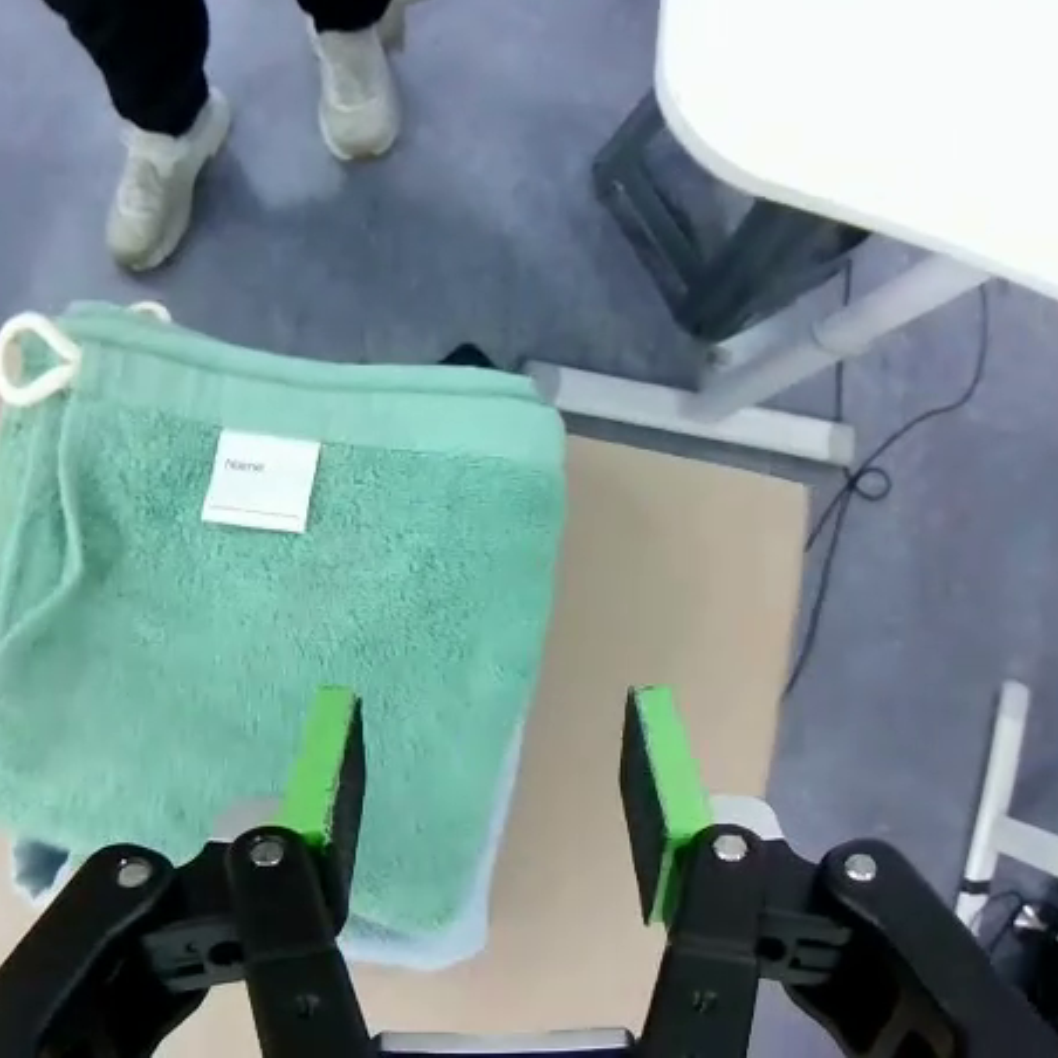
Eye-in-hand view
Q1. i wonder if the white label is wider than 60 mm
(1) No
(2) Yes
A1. (1) No

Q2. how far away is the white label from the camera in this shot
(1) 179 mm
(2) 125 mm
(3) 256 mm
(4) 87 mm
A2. (3) 256 mm

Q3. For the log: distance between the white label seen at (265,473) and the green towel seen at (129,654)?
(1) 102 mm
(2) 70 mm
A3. (2) 70 mm

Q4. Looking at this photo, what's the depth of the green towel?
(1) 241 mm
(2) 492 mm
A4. (1) 241 mm

